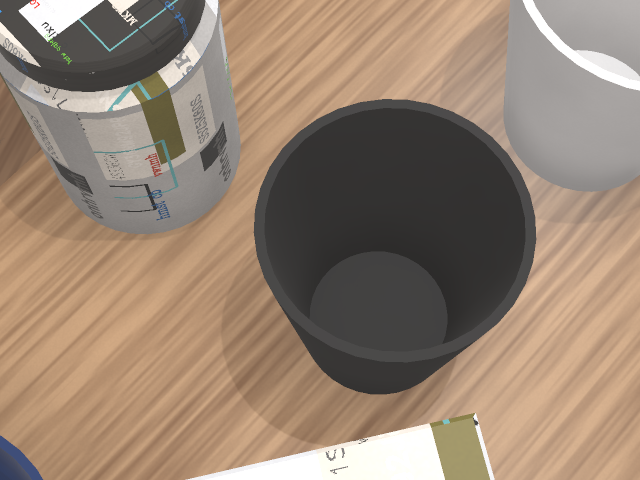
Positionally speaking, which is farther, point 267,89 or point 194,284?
point 267,89

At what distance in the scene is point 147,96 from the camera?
30.9 centimetres

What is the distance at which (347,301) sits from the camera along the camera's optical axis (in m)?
0.393

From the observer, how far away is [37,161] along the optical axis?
0.417 metres

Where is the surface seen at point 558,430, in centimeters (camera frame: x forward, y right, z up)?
(38.1, 8.4, -6.7)

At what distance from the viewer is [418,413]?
0.383 m

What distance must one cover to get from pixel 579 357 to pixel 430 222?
7.7cm

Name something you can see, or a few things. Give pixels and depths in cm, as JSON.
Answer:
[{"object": "cup", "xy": [393, 239], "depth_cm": 39.0}]

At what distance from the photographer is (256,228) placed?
0.305 m

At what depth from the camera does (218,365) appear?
1.276 feet

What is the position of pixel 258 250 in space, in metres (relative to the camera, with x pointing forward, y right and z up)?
(0.303, -0.017, -0.003)

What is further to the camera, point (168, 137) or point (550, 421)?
point (550, 421)

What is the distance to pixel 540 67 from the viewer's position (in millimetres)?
338

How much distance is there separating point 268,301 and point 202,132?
7.7 centimetres

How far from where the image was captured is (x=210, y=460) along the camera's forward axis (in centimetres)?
37.7

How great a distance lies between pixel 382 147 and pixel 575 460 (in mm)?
133

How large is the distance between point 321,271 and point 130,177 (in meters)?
0.080

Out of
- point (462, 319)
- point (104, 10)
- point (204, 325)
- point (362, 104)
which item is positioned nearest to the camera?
point (104, 10)
